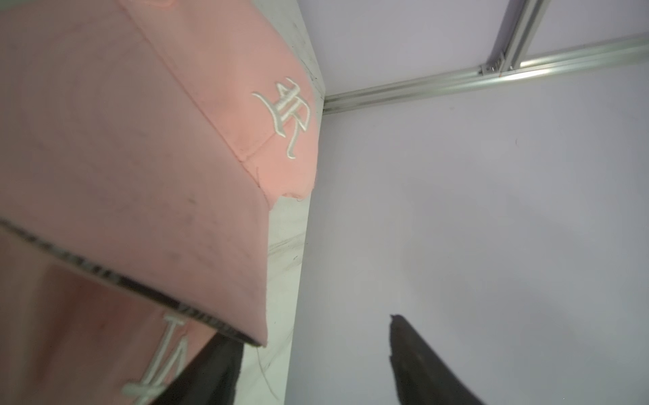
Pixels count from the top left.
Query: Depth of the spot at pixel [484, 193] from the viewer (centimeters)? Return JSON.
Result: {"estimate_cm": 42.1}
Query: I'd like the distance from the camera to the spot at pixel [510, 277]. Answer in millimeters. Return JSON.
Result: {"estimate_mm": 364}
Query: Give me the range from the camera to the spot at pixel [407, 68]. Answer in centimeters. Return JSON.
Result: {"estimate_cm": 51.9}
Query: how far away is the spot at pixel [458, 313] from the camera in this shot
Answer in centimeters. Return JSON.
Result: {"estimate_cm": 37.0}
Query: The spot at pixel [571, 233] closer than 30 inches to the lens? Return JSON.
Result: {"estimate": true}
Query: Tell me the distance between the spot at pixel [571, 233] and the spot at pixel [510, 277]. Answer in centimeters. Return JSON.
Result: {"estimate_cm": 11.3}
